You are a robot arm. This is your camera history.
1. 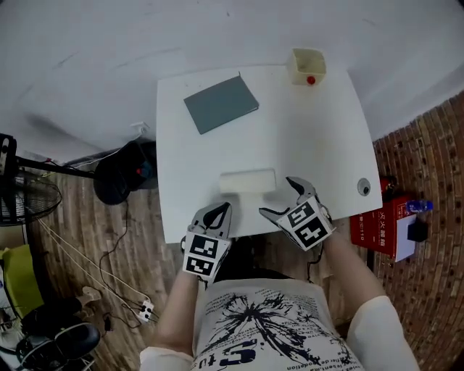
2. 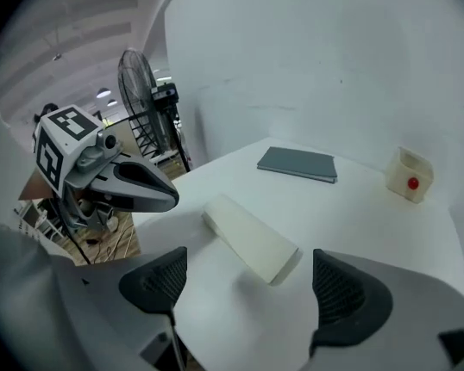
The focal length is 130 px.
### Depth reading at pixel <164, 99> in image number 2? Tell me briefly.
Maybe 79.8 cm.

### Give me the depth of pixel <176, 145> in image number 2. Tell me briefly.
Looks like 116.9 cm.

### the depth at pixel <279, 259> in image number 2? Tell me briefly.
Close to 16.0 cm.

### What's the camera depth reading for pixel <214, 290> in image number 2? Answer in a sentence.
It's 16.2 cm away.

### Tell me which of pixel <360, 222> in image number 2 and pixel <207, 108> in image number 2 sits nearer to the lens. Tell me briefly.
Should be pixel <360, 222> in image number 2.

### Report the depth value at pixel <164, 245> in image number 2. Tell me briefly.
Maybe 23.2 cm.

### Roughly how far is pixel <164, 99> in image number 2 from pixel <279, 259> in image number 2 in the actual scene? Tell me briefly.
roughly 111.4 cm

